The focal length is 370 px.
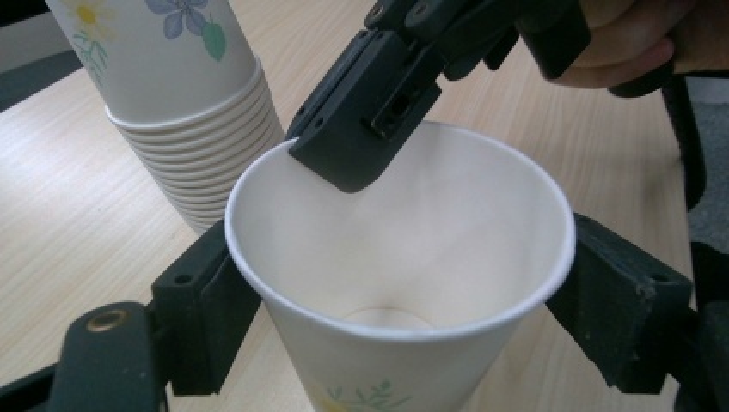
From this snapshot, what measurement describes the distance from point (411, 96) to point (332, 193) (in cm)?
3.3

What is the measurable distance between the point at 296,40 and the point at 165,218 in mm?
271

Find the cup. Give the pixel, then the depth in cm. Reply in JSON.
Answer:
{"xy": [404, 258], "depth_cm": 11.4}

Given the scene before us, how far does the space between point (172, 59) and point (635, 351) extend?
0.16m

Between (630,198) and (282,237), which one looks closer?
(282,237)

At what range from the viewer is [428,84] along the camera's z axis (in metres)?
0.10

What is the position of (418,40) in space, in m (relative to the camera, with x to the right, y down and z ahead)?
(0.013, -0.042, 0.093)

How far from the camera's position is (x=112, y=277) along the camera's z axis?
0.756 feet

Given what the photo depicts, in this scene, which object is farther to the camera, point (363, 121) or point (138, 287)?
point (138, 287)

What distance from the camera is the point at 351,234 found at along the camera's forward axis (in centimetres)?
10.5

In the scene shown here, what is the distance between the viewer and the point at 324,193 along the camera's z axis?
96 mm

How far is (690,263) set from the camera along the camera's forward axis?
0.20 meters

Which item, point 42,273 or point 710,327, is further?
point 42,273

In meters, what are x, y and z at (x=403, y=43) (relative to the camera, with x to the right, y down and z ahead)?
(0.010, -0.041, 0.094)

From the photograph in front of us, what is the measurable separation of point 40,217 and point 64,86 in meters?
0.22

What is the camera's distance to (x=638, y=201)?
22.7 cm

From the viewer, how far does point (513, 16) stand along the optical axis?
83mm

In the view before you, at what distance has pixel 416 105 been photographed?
9.8cm
